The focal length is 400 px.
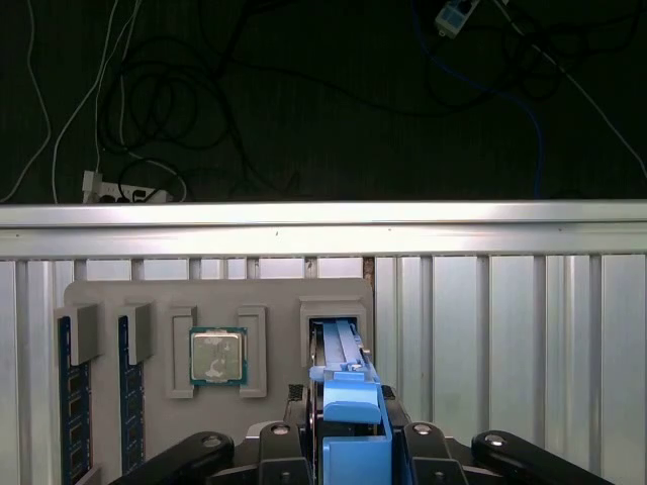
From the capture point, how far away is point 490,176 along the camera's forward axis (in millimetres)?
1100

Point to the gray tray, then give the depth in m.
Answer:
(278,293), 0.266 m

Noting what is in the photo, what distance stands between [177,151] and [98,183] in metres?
0.233

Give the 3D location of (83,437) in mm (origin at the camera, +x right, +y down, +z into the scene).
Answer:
(-155, 122, 255)

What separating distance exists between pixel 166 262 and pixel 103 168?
99.8cm

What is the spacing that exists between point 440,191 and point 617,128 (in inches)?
20.87

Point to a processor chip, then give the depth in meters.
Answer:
[217,356], 0.253 meters

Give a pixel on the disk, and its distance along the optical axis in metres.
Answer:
[348, 400], 0.126 metres

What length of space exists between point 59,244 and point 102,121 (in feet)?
3.275

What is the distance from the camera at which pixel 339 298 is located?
262mm

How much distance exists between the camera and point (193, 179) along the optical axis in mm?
1096

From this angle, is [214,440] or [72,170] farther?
[72,170]

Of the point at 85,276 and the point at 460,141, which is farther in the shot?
the point at 460,141

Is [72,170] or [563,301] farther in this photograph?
[72,170]

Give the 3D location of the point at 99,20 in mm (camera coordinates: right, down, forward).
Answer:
(-621, -631, 1097)

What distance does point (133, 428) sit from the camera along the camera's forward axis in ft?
0.826

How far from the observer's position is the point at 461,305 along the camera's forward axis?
27.6 cm

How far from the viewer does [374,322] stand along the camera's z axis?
10.88 inches

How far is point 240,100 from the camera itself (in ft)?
3.577

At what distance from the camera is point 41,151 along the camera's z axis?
1.106 meters
